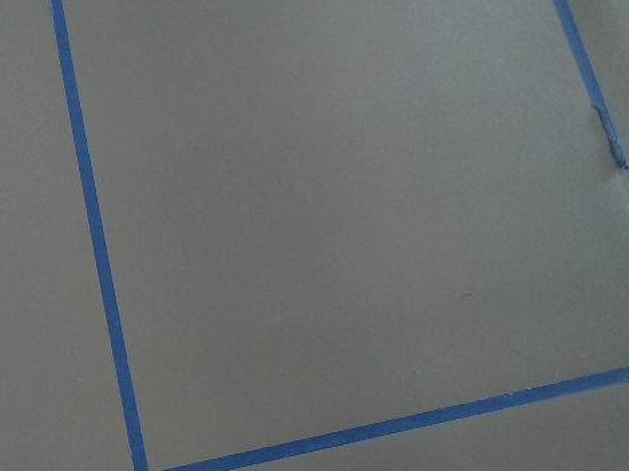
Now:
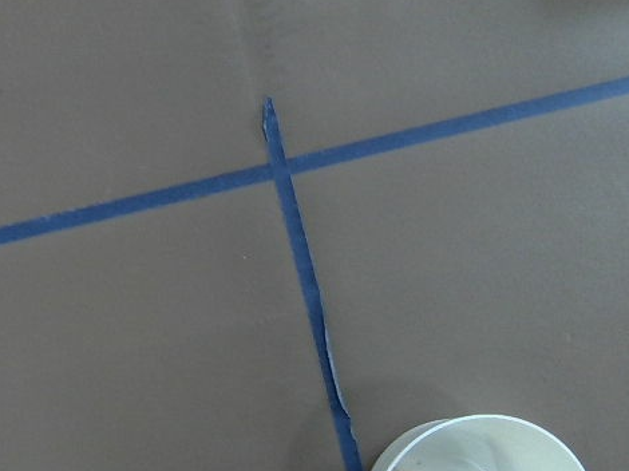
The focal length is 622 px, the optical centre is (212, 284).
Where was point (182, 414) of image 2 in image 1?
out of view
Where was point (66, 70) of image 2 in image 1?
[518, 279]
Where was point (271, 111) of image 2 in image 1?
out of view
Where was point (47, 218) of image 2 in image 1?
[510, 393]
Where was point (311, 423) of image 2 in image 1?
out of view
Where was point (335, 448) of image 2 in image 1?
out of view
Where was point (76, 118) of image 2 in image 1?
[528, 316]
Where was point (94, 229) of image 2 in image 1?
[546, 403]
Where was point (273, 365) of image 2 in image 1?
out of view
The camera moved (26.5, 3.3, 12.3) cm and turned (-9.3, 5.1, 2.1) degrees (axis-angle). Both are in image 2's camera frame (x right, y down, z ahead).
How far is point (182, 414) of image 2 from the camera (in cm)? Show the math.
Match in image 1: out of view, so can't triangulate
Depth ≈ 34.9 cm
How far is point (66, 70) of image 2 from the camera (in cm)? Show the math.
Match in image 1: (518, 279)
Lens distortion: small
Corrected for the turn = (518, 279) rotated by (9.3, -5.1, -2.1) degrees = (454, 169)
Disparity in x = 454 − 66 = 388 px
Pixels from centre = 454 − 212 = 242 px
Depth = (focal length × move right − pixels from centre × move ahead) ÷ disparity = (622 × 26.5 − 242 × 12.3) ÷ 388 = (16483 − 2976.6) ÷ 388 = 13506.4 ÷ 388 = 34.8 cm
